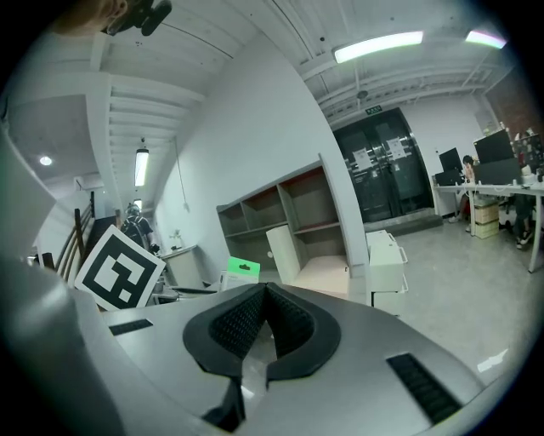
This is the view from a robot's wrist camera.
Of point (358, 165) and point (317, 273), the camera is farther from point (358, 165).
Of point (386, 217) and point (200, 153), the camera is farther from point (386, 217).
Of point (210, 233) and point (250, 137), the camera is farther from point (210, 233).
